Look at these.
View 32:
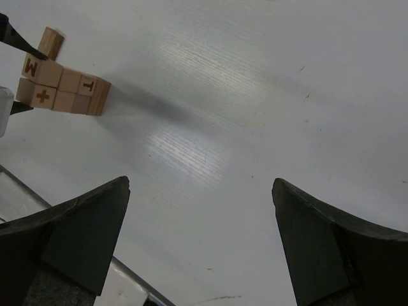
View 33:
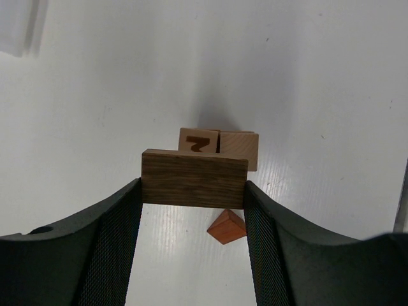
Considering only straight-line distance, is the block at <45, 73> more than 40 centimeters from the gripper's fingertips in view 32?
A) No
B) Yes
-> A
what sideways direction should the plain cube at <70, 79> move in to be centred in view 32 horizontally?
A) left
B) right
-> B
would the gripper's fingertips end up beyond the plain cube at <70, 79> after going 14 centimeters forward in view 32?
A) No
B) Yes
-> A
